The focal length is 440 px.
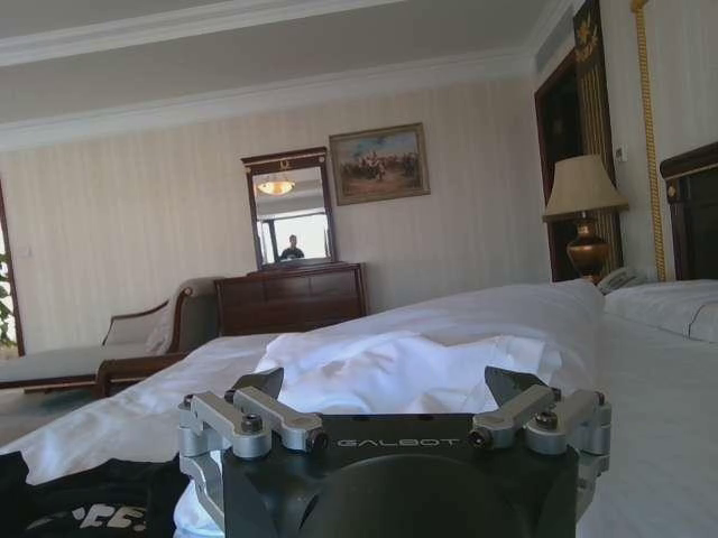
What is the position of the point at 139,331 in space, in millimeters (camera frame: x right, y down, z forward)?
(-1927, 492, 3858)

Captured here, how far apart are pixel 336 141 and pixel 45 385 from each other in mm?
3002

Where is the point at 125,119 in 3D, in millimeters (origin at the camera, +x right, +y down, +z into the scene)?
(-2081, -1383, 3897)

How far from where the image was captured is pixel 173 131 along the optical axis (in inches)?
152.39

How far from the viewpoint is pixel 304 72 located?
3.600 m

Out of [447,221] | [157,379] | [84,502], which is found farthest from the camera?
[447,221]

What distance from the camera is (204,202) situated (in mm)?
3882

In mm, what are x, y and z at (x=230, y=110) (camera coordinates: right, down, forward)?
(-1121, -1430, 3822)

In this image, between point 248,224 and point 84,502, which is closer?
point 84,502

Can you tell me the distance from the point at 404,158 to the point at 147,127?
2.280m

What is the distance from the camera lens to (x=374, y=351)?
1.844ft

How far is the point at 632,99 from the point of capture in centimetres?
221.4

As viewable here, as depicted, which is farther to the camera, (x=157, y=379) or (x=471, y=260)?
(x=471, y=260)

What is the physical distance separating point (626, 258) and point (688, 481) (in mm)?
2170

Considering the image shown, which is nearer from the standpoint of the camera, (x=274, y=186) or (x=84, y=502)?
(x=84, y=502)

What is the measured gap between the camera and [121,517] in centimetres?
54.6

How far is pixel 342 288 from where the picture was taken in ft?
10.964

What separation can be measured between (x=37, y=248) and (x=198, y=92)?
2066 mm

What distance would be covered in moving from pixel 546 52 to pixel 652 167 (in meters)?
1.631

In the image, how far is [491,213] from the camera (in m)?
3.687

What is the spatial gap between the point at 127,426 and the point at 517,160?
3.508 meters

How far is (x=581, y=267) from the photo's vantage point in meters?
2.409

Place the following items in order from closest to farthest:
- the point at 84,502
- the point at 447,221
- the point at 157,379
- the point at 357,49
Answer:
1. the point at 84,502
2. the point at 157,379
3. the point at 357,49
4. the point at 447,221
